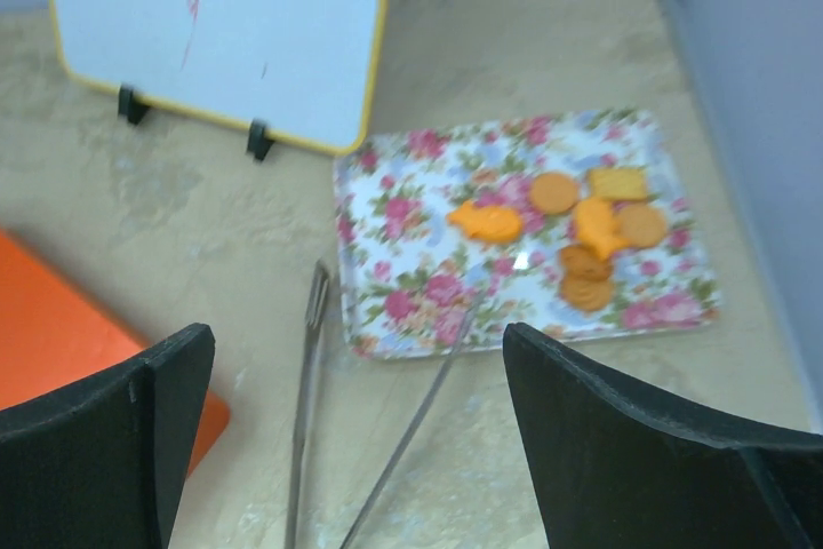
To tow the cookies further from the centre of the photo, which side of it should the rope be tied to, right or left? right
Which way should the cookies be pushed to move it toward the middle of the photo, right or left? left
